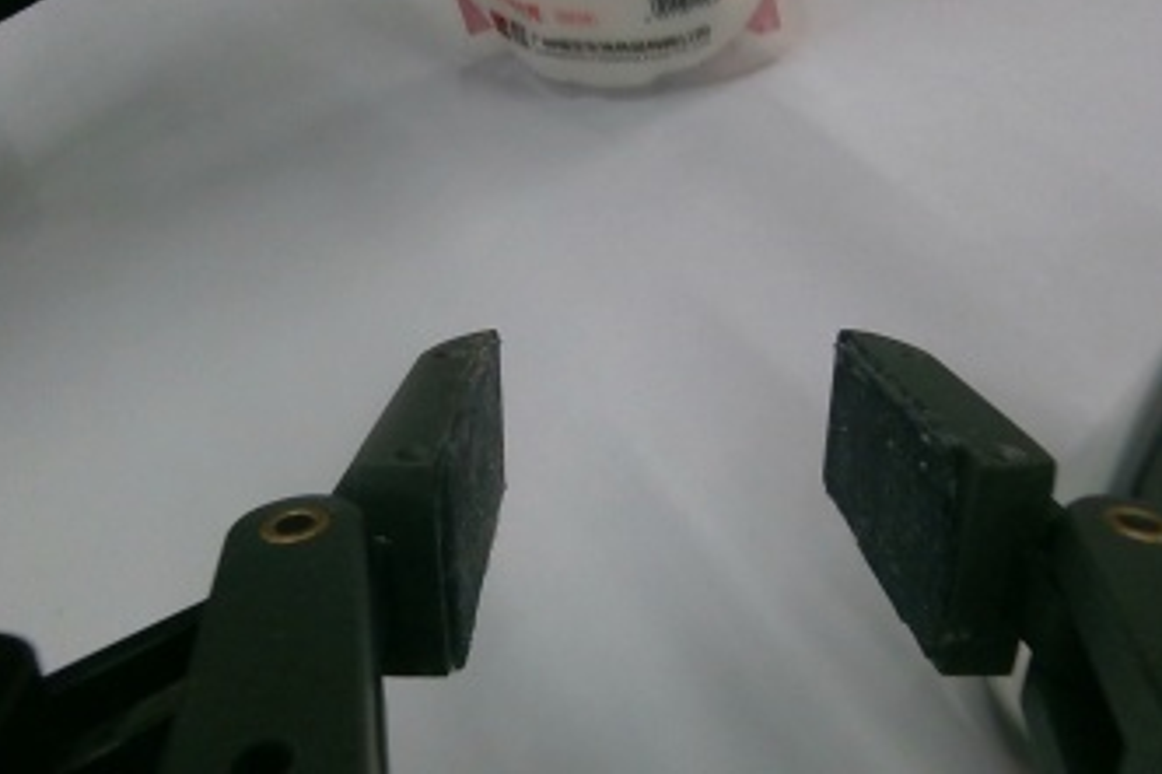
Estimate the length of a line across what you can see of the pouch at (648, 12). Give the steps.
Real size ≈ 11.0 cm
Opposite edges: (460, 12), (782, 12)
Size in the image = 782 - 460 = 322 px
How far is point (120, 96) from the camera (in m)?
0.320
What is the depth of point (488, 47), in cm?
28.0
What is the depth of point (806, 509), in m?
0.174
